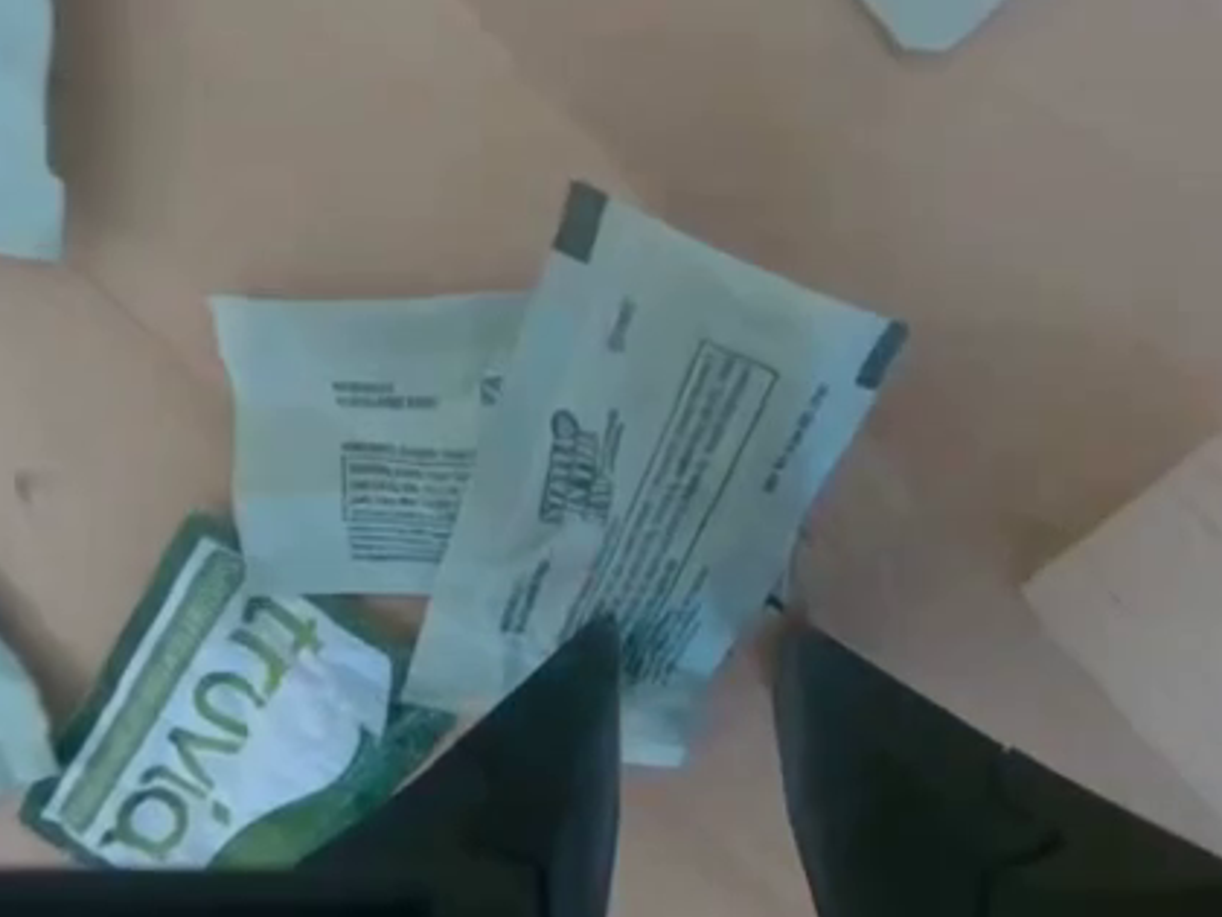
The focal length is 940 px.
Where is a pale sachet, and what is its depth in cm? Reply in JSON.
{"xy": [693, 376], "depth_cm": 9.2}
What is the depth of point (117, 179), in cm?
9.0
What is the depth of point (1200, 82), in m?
0.080
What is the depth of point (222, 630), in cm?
10.5
